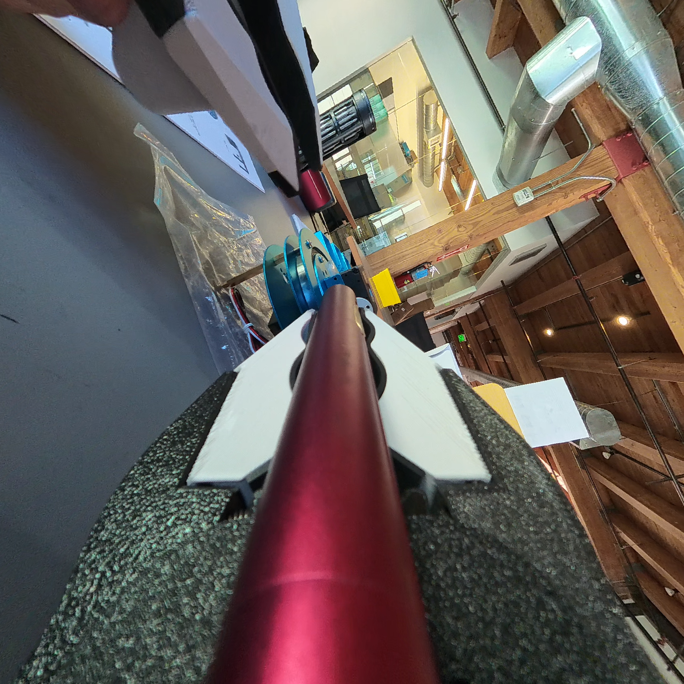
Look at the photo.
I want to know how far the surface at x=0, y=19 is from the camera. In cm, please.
Roughly 13.3 cm from the viewpoint.
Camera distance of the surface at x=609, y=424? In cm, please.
It's 366.4 cm away.
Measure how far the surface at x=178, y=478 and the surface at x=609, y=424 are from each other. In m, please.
approx 5.092 m
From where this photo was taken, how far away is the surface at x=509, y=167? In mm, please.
Its depth is about 3286 mm.
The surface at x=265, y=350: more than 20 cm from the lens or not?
no
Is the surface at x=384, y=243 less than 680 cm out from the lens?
yes
